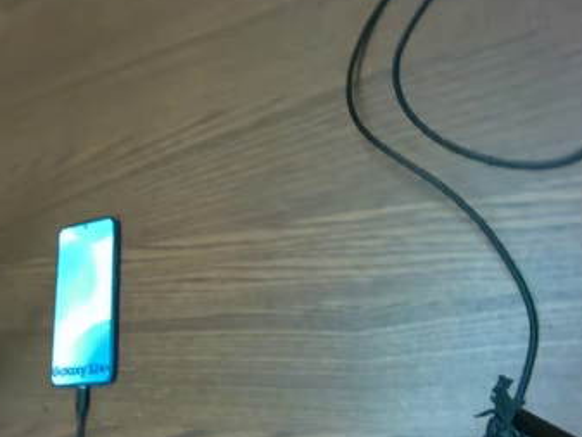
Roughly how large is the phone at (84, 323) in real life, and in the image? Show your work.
True size ~ 15.7 cm
Edges: (83, 383), (88, 221)
Apparent size = sqrt((88 - 83)**2 + (383 - 221)**2) = 162 px
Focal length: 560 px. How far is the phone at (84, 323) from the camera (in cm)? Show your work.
Depth = focal length * true size / apparent size = 560 * 15.7 / 162 = 54.3 cm
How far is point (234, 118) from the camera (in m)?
0.521
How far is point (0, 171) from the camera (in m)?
0.670
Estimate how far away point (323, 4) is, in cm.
50.7
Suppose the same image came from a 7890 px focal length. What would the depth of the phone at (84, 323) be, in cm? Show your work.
Depth = focal length * true size / apparent size = 7890 * 15.7 / 162 = 764.6 cm
